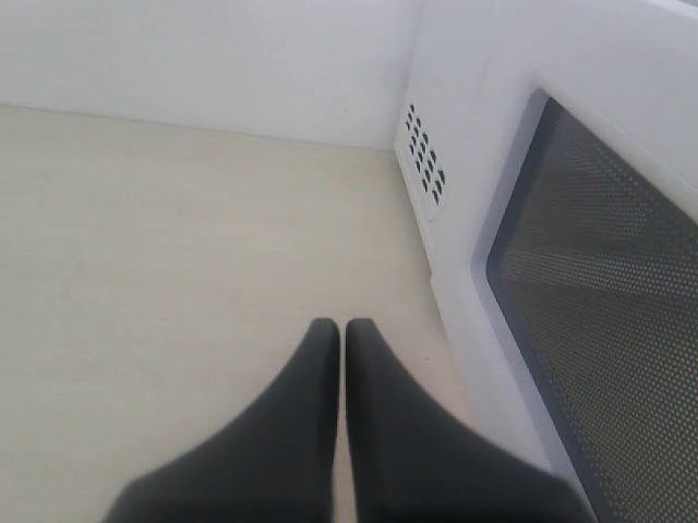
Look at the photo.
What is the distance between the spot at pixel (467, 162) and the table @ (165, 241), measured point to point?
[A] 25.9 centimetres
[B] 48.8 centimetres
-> A
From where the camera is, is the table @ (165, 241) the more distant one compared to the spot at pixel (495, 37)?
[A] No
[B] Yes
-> B
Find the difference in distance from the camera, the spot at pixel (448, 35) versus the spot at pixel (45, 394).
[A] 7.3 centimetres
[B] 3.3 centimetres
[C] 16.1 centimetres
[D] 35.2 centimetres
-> C
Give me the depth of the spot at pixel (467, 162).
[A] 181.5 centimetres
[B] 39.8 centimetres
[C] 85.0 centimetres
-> B
